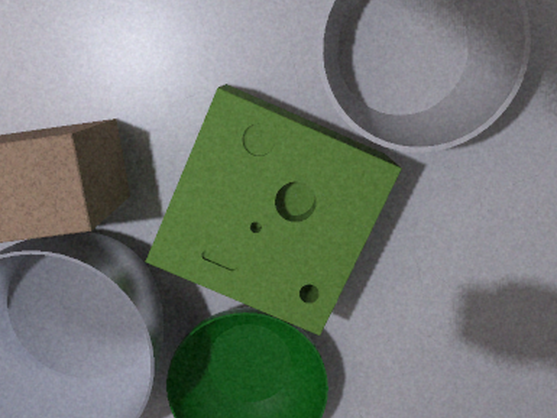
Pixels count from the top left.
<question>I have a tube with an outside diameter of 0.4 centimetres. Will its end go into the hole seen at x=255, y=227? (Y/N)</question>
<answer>Y.</answer>
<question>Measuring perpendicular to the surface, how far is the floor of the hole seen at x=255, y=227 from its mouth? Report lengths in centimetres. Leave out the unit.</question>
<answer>1.2</answer>
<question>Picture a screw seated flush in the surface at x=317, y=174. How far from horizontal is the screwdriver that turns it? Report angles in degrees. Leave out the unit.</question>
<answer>90</answer>
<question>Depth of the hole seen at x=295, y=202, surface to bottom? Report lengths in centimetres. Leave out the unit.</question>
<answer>1.7</answer>
